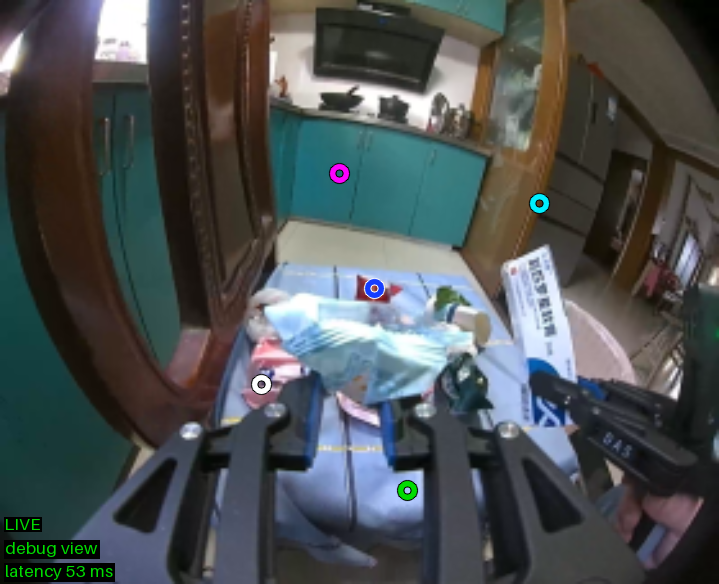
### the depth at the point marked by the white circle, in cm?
Looking through the camera, the point marked by the white circle is about 24.8 cm away.

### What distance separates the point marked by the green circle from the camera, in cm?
The point marked by the green circle lies at roughly 21.4 cm from the camera.

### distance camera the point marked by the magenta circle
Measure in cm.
The point marked by the magenta circle has a depth from the camera of 174.7 cm.

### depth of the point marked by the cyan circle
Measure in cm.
The camera is separated from the point marked by the cyan circle by 122.0 cm.

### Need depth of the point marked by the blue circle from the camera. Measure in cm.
The camera depth at the point marked by the blue circle is 38.7 cm.

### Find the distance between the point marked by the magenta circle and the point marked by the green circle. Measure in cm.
As the crow flies, the point marked by the magenta circle to the point marked by the green circle is 182.6 cm.

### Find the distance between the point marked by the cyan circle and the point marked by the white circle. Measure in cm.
Going straight from the point marked by the cyan circle to the point marked by the white circle covers 161.5 cm.

